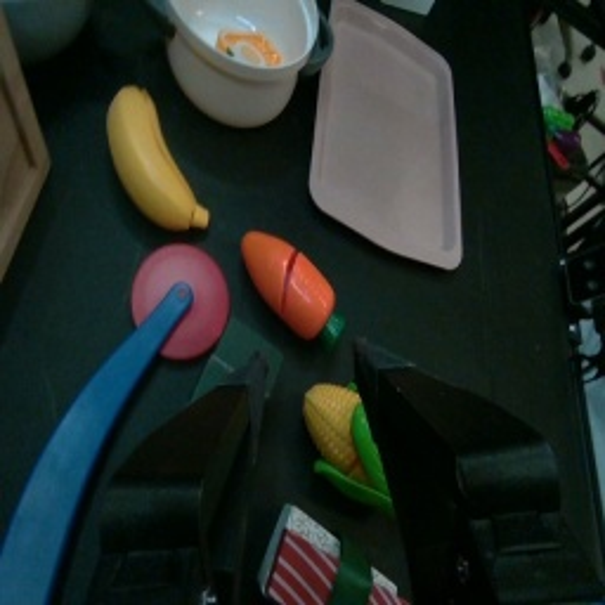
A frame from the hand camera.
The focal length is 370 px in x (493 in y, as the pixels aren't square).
Looking at the banana at column 142, row 161, how wide is it? -> 1.3in
Please tell me whether the pink tray or the red disc is farther from the camera. -> the pink tray
